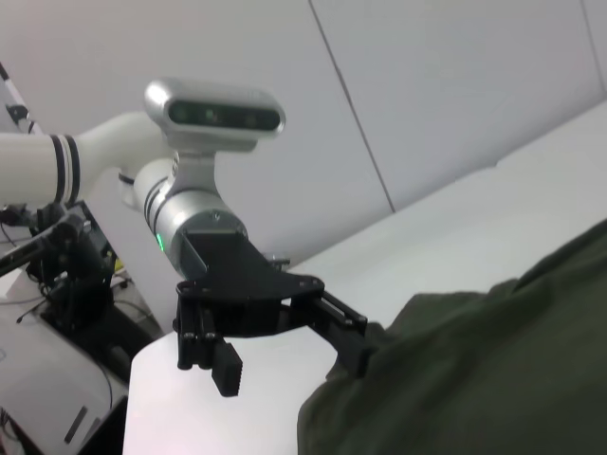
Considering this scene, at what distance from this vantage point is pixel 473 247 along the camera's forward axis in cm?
66.1

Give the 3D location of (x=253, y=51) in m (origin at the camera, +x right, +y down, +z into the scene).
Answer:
(-0.075, -0.242, 0.786)

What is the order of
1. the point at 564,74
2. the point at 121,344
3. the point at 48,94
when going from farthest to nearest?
1. the point at 121,344
2. the point at 564,74
3. the point at 48,94

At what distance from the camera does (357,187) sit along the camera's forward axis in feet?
2.858

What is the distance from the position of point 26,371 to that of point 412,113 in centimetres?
163.3

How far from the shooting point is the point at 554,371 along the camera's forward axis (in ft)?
1.383

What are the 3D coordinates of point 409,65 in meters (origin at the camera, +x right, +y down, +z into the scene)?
(0.145, -0.236, 0.835)

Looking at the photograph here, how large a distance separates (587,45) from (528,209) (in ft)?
1.170

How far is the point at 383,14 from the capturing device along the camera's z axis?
0.807 meters

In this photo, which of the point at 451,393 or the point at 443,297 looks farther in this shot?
the point at 443,297

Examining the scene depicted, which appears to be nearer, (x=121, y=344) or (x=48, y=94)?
(x=48, y=94)

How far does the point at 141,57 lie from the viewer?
2.490 ft

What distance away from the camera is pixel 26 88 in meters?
0.741

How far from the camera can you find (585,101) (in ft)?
2.974

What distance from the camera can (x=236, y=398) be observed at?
0.596 metres

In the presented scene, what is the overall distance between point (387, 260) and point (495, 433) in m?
0.357

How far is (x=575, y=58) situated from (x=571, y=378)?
2.088 ft

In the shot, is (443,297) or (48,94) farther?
(48,94)

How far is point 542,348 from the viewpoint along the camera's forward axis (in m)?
0.446

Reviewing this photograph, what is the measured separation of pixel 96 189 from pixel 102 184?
1.2 cm

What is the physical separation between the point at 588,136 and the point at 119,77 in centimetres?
63.9

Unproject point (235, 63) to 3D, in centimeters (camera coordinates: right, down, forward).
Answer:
(-10.0, -22.5, 78.6)

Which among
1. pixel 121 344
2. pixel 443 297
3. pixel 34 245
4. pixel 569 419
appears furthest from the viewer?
pixel 121 344
